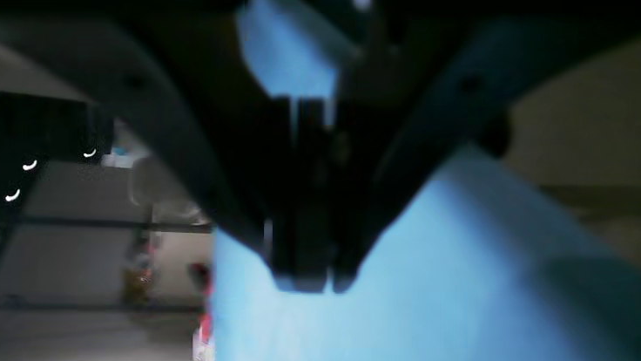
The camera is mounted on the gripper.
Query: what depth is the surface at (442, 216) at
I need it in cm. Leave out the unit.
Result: 18.5
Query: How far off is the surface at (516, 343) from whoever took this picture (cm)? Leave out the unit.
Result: 14.0
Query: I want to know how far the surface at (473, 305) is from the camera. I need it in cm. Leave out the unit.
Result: 16.0
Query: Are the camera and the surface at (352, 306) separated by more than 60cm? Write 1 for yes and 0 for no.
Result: 0
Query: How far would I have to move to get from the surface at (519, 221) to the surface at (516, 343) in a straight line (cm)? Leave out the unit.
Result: 4.3
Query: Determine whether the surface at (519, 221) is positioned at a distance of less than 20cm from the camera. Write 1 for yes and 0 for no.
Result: 1
